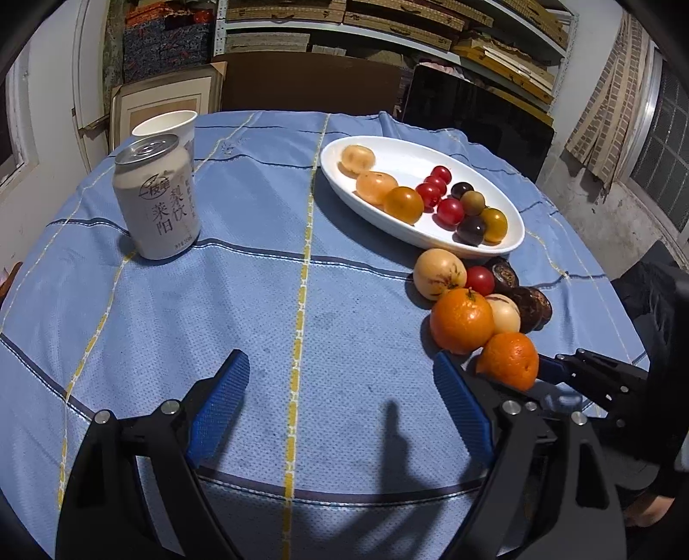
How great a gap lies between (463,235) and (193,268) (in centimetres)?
24.5

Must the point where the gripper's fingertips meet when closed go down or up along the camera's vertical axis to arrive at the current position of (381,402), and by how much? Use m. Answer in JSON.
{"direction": "down", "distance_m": 0.036}

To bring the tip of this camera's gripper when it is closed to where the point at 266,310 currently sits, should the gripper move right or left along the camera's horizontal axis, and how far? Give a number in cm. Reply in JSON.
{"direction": "left", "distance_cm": 5.0}

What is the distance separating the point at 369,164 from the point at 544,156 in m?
1.653

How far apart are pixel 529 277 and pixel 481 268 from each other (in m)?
0.113

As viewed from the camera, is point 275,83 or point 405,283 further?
point 275,83

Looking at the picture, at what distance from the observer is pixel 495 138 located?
1.091 metres

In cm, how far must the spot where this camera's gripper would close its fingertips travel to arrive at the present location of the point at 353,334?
4.4

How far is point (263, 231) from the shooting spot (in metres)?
0.222

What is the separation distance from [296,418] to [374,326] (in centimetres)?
8.2

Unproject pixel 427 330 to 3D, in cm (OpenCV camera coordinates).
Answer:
(6.3, 3.4, 18.4)

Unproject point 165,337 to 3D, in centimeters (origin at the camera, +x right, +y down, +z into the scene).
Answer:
(-11.5, 3.5, 14.4)

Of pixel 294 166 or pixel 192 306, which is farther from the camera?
pixel 294 166

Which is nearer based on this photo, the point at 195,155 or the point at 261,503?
the point at 261,503

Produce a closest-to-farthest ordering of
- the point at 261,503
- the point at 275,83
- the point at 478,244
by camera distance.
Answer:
the point at 261,503
the point at 478,244
the point at 275,83

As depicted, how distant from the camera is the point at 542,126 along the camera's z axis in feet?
3.262

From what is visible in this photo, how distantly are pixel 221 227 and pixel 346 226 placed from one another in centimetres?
11.6

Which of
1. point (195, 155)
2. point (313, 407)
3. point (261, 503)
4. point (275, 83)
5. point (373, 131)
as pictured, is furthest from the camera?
point (275, 83)

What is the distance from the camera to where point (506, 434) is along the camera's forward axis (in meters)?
0.059

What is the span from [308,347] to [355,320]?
0.038 metres

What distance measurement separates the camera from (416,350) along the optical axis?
172 millimetres

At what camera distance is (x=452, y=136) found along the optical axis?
52.1 centimetres

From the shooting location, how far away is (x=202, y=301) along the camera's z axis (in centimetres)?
16.9

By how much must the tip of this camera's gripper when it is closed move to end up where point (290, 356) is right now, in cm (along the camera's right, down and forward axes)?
(-3.0, 1.0, 2.6)

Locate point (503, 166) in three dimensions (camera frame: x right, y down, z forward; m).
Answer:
(0.393, -0.284, 0.506)

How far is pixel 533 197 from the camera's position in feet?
1.301

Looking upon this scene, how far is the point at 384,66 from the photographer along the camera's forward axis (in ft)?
3.015
